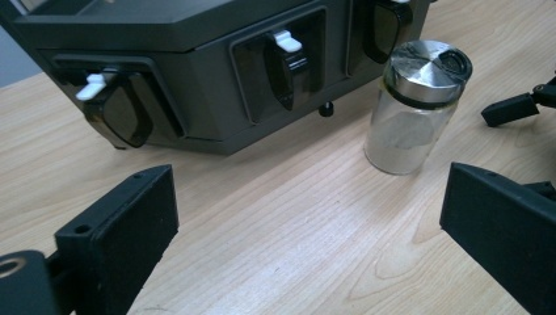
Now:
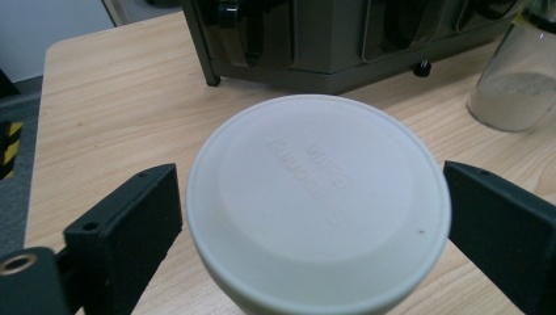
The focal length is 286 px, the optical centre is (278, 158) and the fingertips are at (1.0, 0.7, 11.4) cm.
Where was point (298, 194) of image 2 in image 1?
out of view
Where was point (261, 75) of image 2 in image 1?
[162, 142]
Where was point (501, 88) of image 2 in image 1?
[387, 136]
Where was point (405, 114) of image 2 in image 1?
[306, 165]
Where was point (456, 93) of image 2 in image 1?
[357, 134]
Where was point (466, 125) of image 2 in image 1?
[361, 171]
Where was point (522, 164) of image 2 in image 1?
[405, 211]
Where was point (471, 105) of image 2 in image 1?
[366, 149]
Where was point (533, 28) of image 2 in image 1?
[391, 96]
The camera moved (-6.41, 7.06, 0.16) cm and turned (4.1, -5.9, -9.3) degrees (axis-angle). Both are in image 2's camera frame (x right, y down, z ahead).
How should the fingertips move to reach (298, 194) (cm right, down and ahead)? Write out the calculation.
Match in image 1: out of view, so can't triangulate
Depth by eye ~ 7.3 cm
Right of the camera = (x - centre x) * depth / focal length = (298 - 278) * 7.3 / 286 = 0.5 cm
Down from the camera = (y - centre y) * depth / focal length = (194 - 158) * 7.3 / 286 = 0.9 cm
Offset = (right, down, depth) - fingertips = (0.5, 0.9, 7.3) - (1.0, 0.7, 11.4) = (-0.5, 0.2, -4.1) cm
Between the fingers? maybe
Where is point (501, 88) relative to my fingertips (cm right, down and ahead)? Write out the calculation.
Match in image 1: (387, 136)
Lens distortion: small
Without the rotation = (387, 136) rotated by (-4.1, 5.9, 9.3) degrees = (423, 177)
Parallax in y = 177 - 88 = 89 px
Pixels from centre = 177 - 158 = 19 px
Depth = (focal length * move down - pixels from centre * move ahead) / parallax = (286 * 7.06 - 19 * 0.16) / 89 = (2019.16 - 3.04) / 89 = 2016.12 / 89 = 22.7 cm
Right of the camera ~ 17.9 cm
Down from the camera ~ -5.6 cm
Offset = (right, down, depth) - fingertips = (17.9, -5.6, 22.7) - (1.0, 0.7, 11.4) = (16.9, -6.3, 11.3) cm
Between the fingers? no
